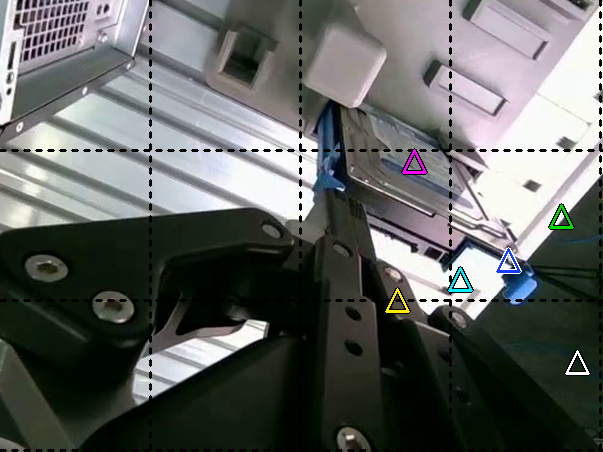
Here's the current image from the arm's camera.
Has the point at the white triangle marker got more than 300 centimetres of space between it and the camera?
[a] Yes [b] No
[b]

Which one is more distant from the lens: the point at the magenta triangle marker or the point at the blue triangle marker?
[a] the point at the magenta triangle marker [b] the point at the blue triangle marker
[a]

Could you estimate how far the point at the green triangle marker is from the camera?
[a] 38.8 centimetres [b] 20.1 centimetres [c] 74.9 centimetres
[a]

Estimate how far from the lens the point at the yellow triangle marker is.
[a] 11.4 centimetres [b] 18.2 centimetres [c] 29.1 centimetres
[a]

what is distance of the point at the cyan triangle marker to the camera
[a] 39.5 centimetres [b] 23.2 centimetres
[b]

